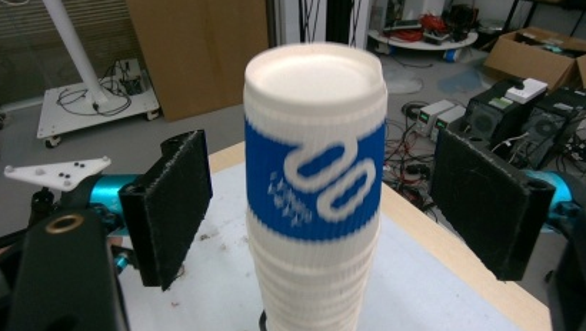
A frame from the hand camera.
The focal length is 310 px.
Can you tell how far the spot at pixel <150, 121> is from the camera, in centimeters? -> The camera is 199.6 centimeters from the spot at pixel <150, 121>.
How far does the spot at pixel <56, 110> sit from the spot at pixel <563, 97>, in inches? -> Somewhere around 111.5 inches.
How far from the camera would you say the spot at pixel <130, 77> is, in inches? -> It's 81.1 inches away.
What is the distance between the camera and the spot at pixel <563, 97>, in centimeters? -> 144.0 centimeters from the camera.
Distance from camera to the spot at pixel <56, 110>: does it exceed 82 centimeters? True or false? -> true
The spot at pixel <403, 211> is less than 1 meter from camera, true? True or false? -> true
